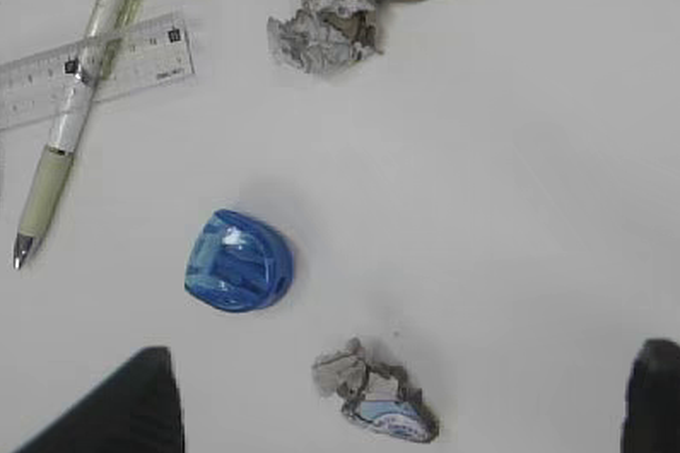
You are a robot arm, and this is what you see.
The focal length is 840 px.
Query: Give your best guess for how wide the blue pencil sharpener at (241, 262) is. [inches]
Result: 1.7in
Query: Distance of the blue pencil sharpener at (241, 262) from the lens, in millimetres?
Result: 331mm
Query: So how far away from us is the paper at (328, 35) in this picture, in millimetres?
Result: 334mm
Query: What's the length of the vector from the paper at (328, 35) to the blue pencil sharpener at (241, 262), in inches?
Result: 3.8in
